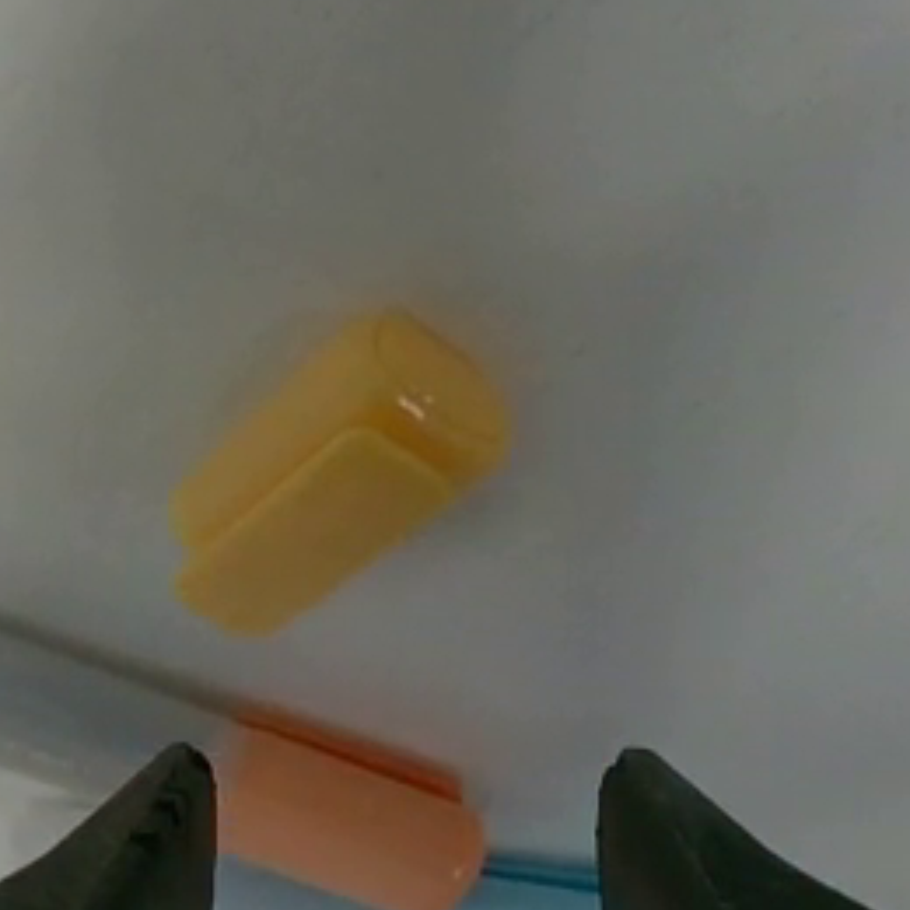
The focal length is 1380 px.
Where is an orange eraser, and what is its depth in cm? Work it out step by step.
Position in the image: (386, 425)
Edges: (267, 404), (383, 549)
Apparent size = √((383 − 267)² + (549 − 404)²) = 186 px
Real size ≈ 2.1 cm
Distance = focal length × real size / apparent size = 1380 × 2.1 / 186 = 15.6 cm
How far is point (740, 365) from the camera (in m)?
0.148
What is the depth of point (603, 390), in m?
0.153
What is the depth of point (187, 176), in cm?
14.1
